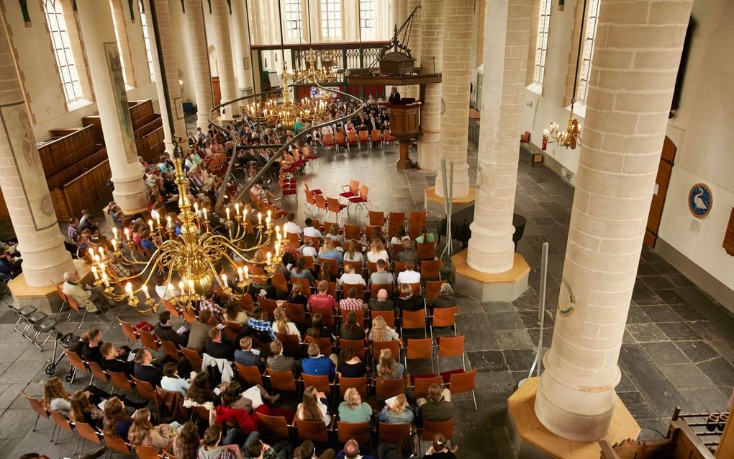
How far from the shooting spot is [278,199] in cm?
1489

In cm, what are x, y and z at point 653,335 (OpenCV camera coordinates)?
(472, 174, 844)

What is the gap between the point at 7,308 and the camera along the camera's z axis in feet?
32.3

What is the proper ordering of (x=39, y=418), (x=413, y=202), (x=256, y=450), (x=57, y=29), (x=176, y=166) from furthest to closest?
(x=57, y=29)
(x=413, y=202)
(x=39, y=418)
(x=256, y=450)
(x=176, y=166)

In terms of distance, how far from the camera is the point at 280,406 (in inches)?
285

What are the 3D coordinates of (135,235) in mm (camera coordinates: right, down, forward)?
(-4720, 117, 10438)

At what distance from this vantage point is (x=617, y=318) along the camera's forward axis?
529 centimetres

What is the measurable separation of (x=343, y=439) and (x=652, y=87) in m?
4.83

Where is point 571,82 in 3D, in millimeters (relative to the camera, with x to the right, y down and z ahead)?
(5990, -4295, 14969)

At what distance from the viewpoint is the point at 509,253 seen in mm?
9625

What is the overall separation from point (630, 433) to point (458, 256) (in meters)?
4.87

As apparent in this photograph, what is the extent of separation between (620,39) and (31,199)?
9.64 metres

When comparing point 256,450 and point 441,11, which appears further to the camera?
point 441,11

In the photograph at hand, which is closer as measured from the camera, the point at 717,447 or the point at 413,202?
the point at 717,447

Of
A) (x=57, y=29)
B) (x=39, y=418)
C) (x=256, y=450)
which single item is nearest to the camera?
(x=256, y=450)

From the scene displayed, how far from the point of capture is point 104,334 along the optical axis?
8953 mm

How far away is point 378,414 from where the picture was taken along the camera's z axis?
599 cm

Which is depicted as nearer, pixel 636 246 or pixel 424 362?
pixel 636 246

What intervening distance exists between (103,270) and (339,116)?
17.7m

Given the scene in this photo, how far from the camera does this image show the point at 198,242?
4.75 meters

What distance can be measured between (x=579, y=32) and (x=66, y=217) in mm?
14823

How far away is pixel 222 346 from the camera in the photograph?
6902 millimetres

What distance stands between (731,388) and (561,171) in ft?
31.5
